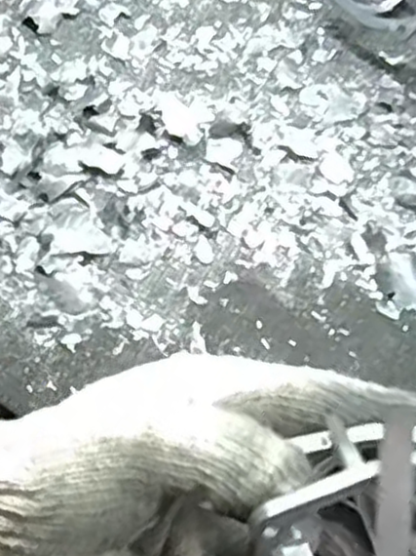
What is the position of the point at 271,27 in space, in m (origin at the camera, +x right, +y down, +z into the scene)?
(0.041, -0.163, 0.467)

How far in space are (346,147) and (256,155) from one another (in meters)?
0.053

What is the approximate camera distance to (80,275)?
15.40 inches

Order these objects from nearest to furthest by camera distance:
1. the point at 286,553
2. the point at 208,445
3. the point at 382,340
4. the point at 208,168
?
1. the point at 208,445
2. the point at 286,553
3. the point at 382,340
4. the point at 208,168

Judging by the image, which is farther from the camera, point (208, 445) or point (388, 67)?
point (388, 67)

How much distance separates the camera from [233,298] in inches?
15.38

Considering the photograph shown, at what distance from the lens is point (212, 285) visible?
15.51 inches

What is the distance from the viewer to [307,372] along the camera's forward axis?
278 millimetres

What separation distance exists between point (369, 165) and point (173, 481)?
10.04 inches

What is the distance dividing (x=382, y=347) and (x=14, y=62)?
11.38 inches

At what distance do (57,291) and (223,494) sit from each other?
192 millimetres

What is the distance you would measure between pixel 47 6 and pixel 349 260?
265 mm

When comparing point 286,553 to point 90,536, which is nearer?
point 90,536

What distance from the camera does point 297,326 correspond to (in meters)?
0.384

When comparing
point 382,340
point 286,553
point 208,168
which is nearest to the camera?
point 286,553

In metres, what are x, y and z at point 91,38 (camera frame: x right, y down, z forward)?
(-0.077, -0.158, 0.467)

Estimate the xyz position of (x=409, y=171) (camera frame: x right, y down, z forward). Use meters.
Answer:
(0.116, -0.062, 0.421)

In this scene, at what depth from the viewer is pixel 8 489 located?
0.242 meters

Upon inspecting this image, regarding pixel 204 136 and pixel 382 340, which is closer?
pixel 382 340

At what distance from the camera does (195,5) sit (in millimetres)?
479

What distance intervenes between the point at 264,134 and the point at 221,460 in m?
0.252

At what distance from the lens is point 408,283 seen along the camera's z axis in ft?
1.281

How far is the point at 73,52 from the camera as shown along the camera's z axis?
1.513 ft
